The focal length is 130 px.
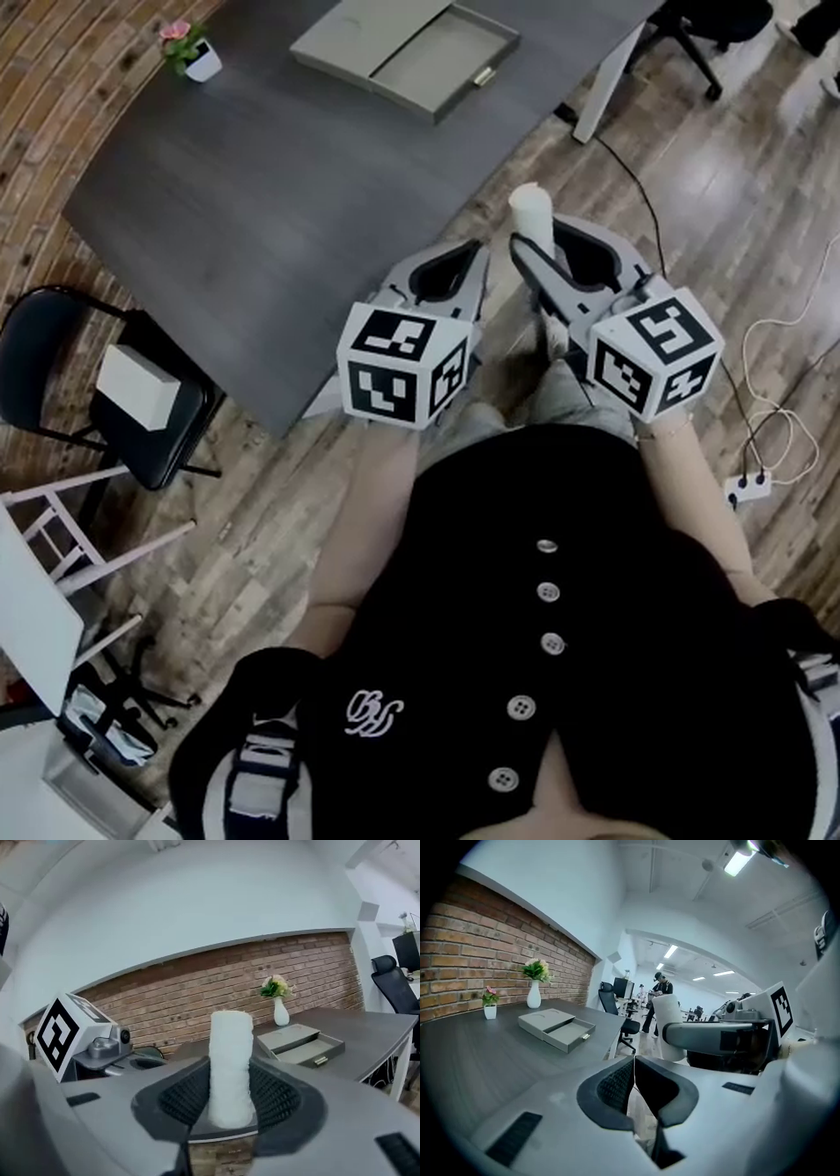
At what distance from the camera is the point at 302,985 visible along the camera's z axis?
95.0 cm

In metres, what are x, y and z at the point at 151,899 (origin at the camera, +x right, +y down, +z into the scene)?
(-0.517, -0.864, 0.865)

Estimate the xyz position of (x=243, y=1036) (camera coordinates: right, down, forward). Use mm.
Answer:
(27, 24, 107)

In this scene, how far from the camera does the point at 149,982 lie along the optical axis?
1.049m

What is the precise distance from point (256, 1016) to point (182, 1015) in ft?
1.888

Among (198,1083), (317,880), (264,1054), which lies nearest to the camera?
(198,1083)

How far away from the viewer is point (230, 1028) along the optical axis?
10.9 cm

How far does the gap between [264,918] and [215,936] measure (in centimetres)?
42.1

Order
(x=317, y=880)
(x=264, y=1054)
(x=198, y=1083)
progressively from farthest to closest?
(x=317, y=880)
(x=264, y=1054)
(x=198, y=1083)

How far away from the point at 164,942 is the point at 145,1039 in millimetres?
782

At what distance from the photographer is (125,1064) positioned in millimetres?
137

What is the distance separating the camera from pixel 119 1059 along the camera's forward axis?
0.468 feet

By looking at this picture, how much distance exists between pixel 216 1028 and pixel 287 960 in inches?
44.53

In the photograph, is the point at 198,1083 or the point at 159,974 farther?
the point at 159,974

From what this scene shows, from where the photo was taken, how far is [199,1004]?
1032 mm

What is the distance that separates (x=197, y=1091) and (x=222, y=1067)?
0.089 feet

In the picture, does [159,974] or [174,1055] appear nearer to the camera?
[174,1055]

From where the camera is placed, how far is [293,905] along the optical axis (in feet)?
2.577

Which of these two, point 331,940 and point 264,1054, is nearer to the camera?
point 264,1054

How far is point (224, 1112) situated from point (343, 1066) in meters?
0.409

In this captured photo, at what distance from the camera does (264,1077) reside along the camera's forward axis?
8.5 cm

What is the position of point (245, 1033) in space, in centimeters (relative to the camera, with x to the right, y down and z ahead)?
(2.9, 2.1, 10.8)

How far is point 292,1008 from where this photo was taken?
97.0 centimetres
